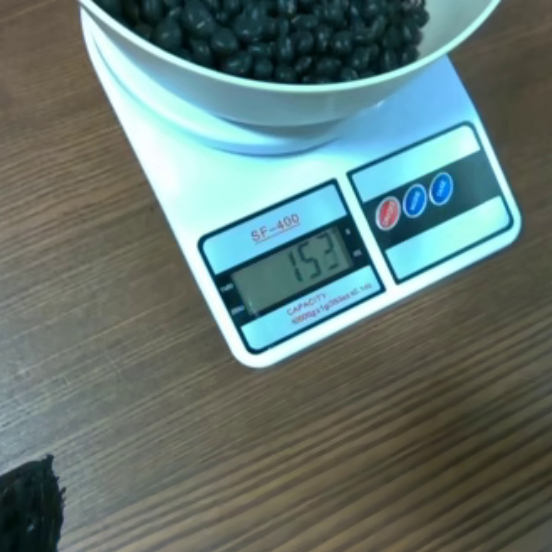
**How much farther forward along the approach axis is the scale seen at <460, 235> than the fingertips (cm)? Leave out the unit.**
17.4

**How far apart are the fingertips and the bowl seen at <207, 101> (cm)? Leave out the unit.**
13.6

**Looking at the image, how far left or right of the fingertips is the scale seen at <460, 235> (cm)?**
6.4 right

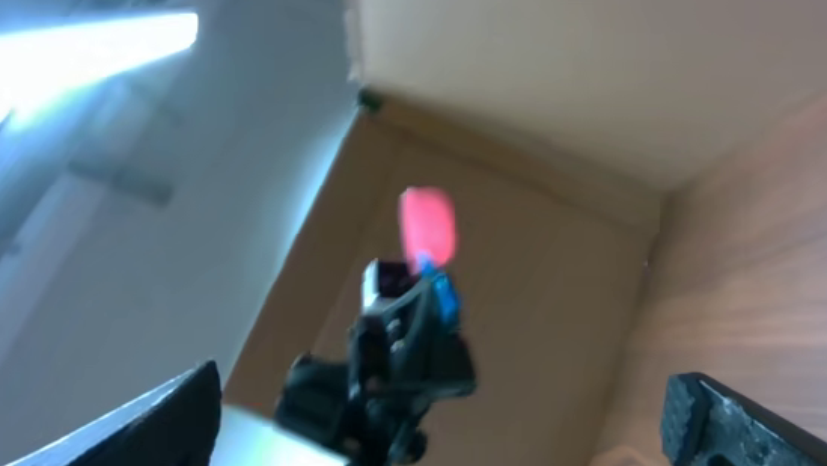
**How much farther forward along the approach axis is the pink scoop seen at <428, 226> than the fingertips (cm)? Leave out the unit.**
28.2

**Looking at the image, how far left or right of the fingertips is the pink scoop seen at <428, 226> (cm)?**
1.9 left

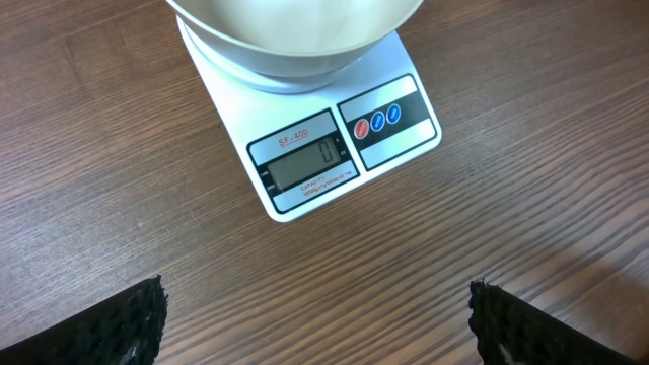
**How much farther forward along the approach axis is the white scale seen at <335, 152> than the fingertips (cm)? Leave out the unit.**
15.9

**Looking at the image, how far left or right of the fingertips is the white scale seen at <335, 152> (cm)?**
0.7 right

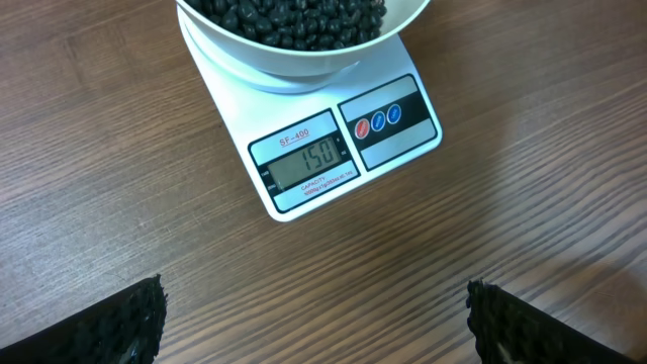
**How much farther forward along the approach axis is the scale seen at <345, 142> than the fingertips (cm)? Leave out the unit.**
16.4

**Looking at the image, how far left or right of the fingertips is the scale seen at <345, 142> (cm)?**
1.6 right

